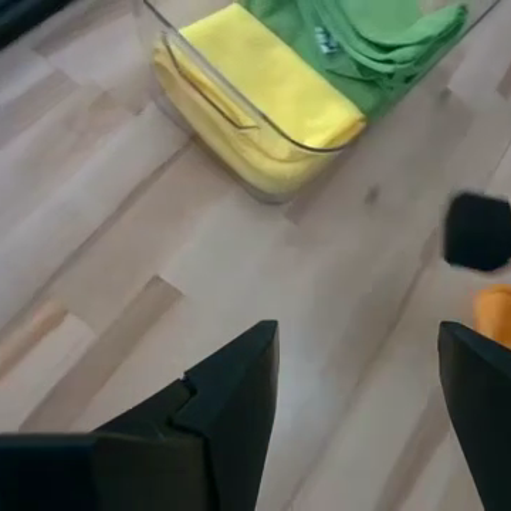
> Answer right or left: where is the yellow towel at pixel (254, 61) relative to the green towel at pixel (368, 41) in the photo?
Left.
> If the gripper travels 18 cm the way it's pointing, do its fingertips pass the point level with the yellow towel at pixel (254, 61)?
No.
> Which vertical direction in the image leads the gripper toward the yellow towel at pixel (254, 61)?
Up.
